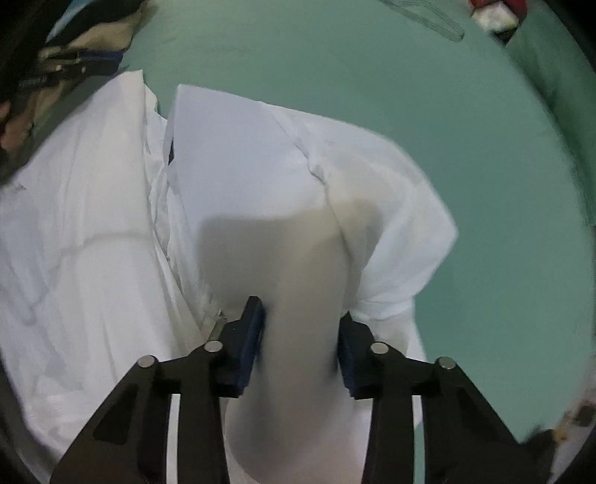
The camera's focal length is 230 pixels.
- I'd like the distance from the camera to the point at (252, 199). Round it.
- 0.12 m, roughly.
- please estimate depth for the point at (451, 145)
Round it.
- Its depth is about 0.13 m.
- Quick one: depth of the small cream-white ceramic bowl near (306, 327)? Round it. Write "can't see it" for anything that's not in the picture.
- can't see it
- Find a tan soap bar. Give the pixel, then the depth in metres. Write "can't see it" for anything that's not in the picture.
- can't see it
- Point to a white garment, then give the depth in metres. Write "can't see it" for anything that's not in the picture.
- (242, 168), 0.12 m
